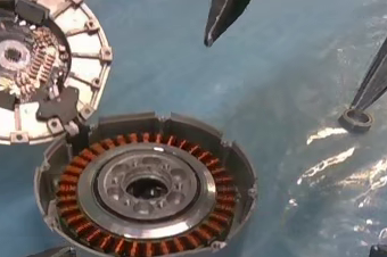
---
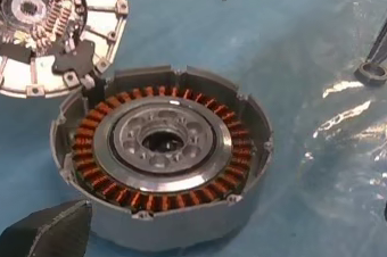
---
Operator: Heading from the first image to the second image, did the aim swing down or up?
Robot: Down
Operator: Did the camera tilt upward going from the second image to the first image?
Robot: Yes
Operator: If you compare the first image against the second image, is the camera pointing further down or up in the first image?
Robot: Up
